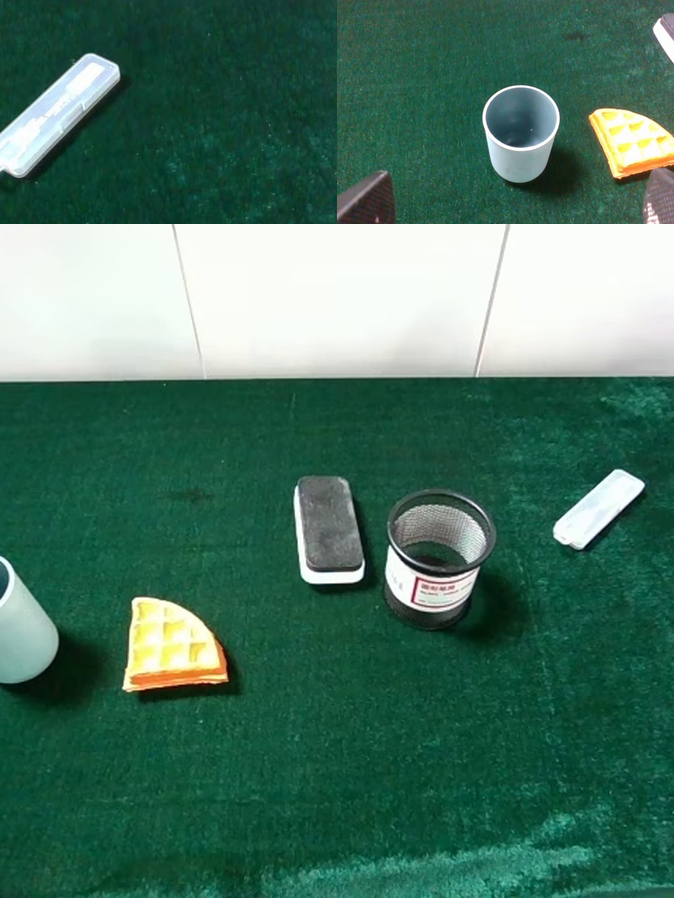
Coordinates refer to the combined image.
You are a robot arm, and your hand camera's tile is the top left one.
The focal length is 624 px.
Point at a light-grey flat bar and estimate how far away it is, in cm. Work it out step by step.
Position in the image: (48, 116)
Edges: (31, 104), (64, 137)
Size in pixels = √((64 - 31)² + (137 - 104)²) = 47 px
True size ≈ 3.9 cm
Distance = focal length · true size / size in pixels = 624 · 3.9 / 47 = 51.8 cm
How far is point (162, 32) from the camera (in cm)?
56.7
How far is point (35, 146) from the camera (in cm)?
46.9
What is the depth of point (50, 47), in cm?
56.1
